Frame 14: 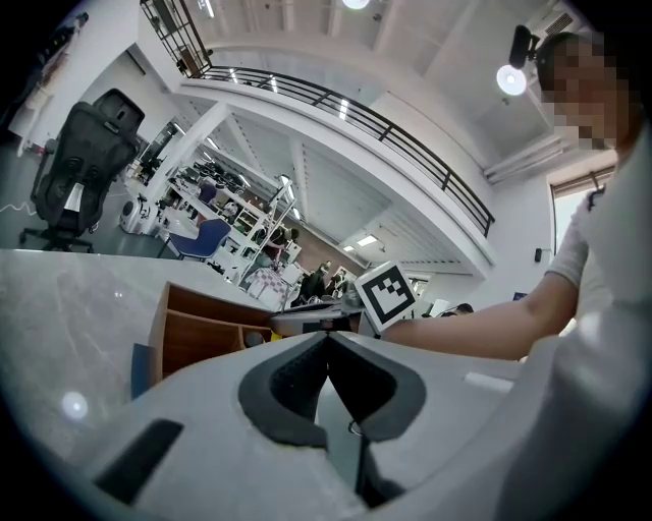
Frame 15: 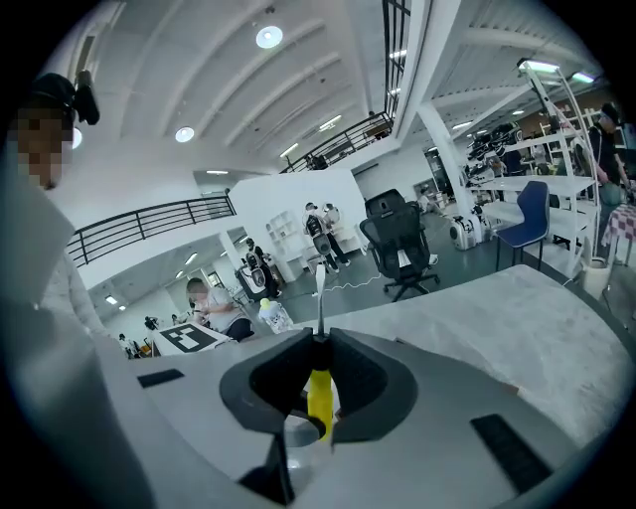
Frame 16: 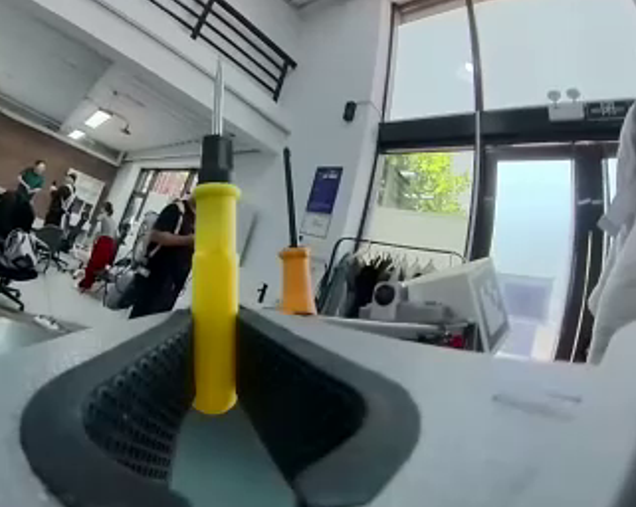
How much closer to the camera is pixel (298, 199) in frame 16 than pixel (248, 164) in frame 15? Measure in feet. 10.0 ft
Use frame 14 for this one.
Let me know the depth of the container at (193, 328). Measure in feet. 0.4 ft
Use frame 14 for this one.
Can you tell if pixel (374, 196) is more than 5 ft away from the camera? yes
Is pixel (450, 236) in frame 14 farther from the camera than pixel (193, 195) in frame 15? no
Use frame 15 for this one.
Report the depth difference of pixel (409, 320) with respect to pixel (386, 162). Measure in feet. -13.3 ft
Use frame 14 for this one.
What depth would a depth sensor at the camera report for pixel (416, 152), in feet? 6.9 ft
